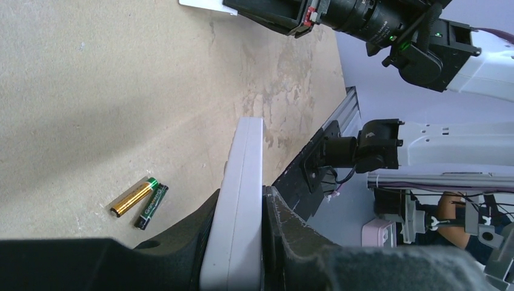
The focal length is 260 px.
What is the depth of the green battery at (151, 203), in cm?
21.8
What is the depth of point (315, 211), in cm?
50.7
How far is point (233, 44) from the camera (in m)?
0.338
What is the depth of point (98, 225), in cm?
20.3
